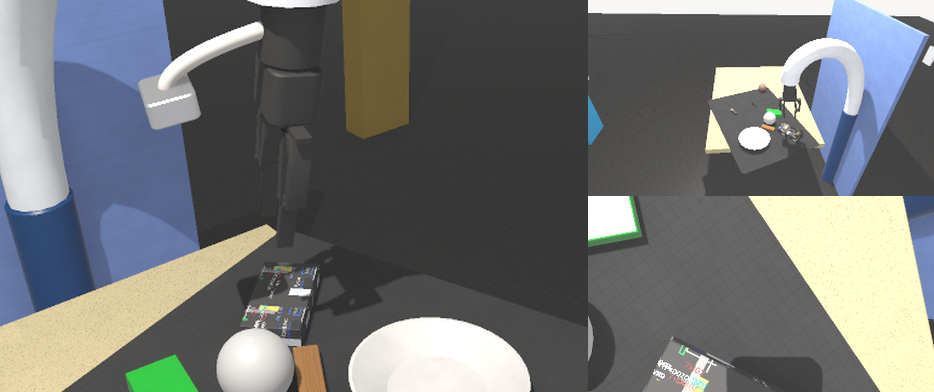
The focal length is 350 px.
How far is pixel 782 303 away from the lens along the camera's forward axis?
0.249 metres

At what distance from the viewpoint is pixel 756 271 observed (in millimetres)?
245

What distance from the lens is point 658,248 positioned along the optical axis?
0.231 meters

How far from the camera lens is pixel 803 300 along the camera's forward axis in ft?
0.828

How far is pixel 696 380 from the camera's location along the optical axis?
8.52 inches

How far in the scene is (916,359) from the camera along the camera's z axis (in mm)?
272

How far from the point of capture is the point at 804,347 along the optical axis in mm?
253
